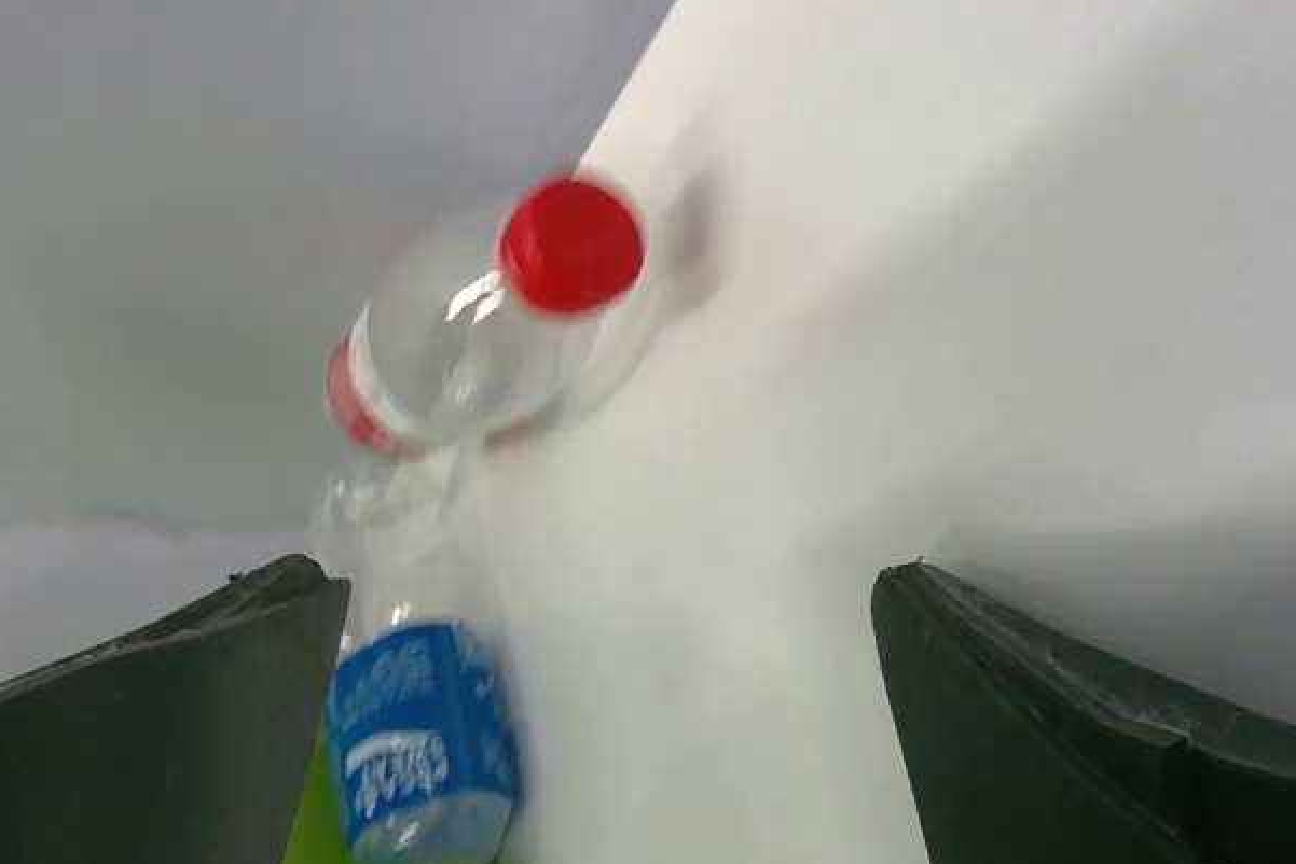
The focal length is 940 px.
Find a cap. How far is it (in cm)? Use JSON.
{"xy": [572, 242], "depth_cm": 21.3}
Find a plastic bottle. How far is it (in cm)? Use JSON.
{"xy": [462, 350], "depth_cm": 27.6}
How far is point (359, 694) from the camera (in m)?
0.346
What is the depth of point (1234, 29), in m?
0.109
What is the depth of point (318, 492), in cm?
62.1
